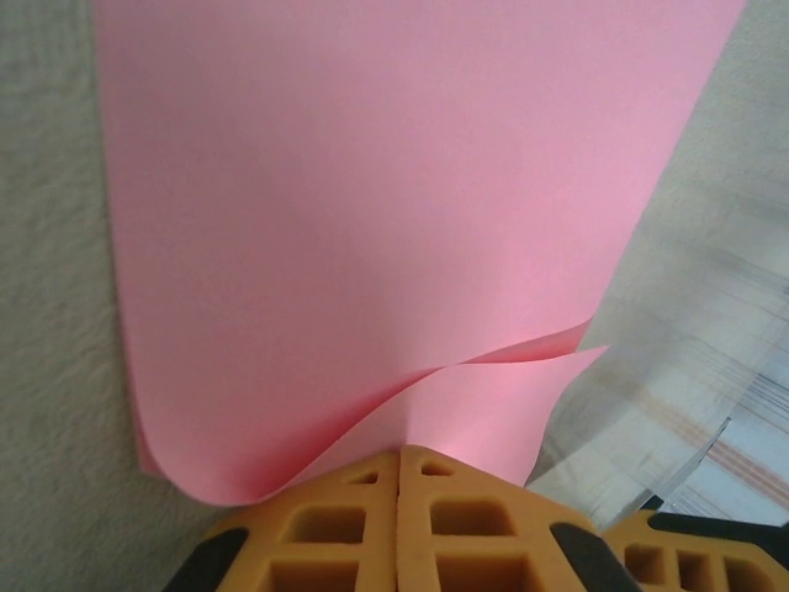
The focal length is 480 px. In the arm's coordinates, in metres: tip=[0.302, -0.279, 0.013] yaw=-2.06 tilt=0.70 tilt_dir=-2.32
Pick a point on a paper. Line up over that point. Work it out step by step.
Paper: at (370, 222)
Going straight down, the gripper lands at: (387, 461)
Offset right in the image ≈ -0.002 m
Offset up in the image ≈ 0.053 m
Image right, in the arm's axes = (cos(yaw), sin(yaw)) = (cos(-2.06), sin(-2.06)) = (-0.470, -0.883)
Image up, in the arm's axes = (-sin(yaw), cos(yaw)) = (0.883, -0.470)
Move = offset right × image right + offset up × image up = -0.002 × (-0.470, -0.883) + 0.053 × (0.883, -0.470) = (0.048, -0.023) m
New position = tip + move = (0.302, -0.279) + (0.048, -0.023) = (0.350, -0.302) m
Distance to move = √(0.048² + (-0.023)²) = 0.053 m
Lined up before the move (within 0.02 m)? 0.053 ≥ 0.02, so no
